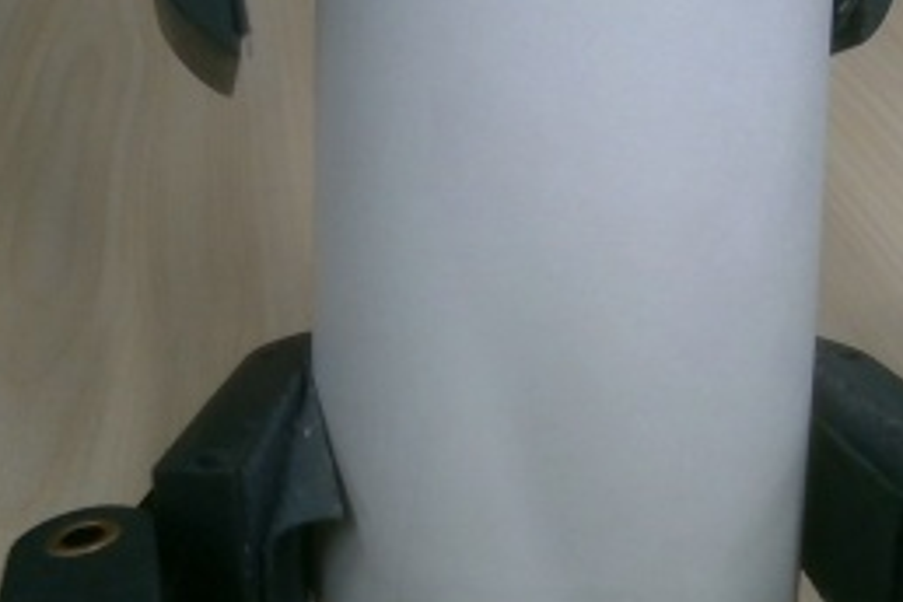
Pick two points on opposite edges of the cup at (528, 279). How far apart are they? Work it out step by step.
Actual size ≈ 4.9 cm
Edges: (320, 278), (817, 282)
Apparent size = sqrt((817 - 320)^2 + (282 - 278)^2) = 497 px
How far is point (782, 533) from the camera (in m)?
0.073
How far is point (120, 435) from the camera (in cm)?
14.7
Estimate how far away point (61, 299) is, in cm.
16.5
